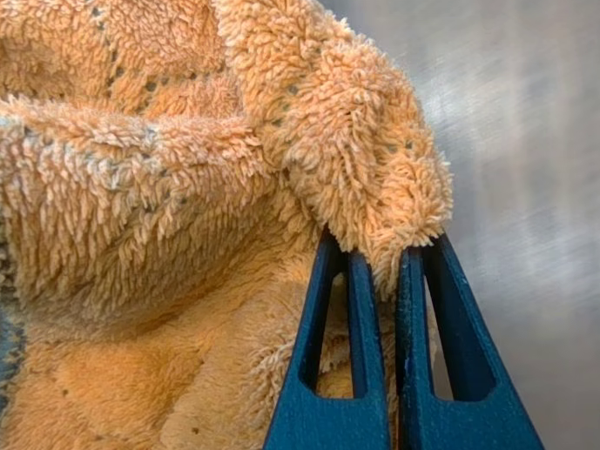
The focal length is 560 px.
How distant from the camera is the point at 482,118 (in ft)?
0.478

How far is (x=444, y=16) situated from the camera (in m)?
0.144

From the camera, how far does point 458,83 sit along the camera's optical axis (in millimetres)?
145

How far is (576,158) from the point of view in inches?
5.70

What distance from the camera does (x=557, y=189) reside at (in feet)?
0.483

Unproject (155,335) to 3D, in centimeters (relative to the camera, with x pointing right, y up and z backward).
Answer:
(-3.6, -2.8, -14.3)

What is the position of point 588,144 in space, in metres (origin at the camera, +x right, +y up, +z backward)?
(0.076, 0.021, -0.143)

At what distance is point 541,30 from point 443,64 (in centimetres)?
2.6

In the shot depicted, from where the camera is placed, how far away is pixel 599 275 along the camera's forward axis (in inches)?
5.93

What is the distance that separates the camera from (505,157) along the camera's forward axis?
0.481ft

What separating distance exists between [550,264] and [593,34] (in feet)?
0.199

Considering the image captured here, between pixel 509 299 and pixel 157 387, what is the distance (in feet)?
0.318

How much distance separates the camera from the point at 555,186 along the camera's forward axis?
0.147m

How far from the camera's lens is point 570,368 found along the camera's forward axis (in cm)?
15.7

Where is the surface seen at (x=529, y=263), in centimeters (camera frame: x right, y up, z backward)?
(6.4, -1.1, -15.2)
